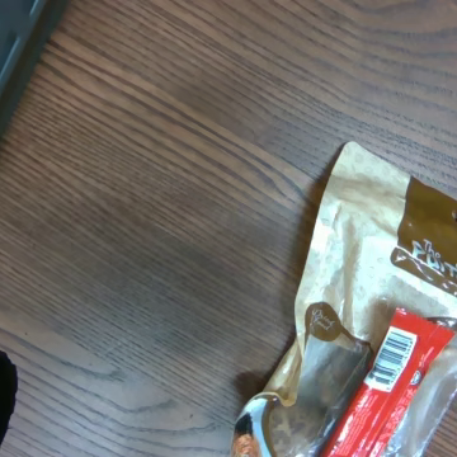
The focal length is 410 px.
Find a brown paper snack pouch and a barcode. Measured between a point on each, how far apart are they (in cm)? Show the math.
Brown paper snack pouch: at (409, 253), depth ≈ 21.2 cm
Barcode: at (399, 343), depth ≈ 20.3 cm
Offset across the image ≈ 4.5 cm
Depth offset = 21.2 - 20.3 = 0.9 cm
Total distance = √(offset across the image² + depth offset²) = √(4.5² + 0.9²) = 4.6 cm
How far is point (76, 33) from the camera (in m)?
0.239
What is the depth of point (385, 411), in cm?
21.0
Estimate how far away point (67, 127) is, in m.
0.244
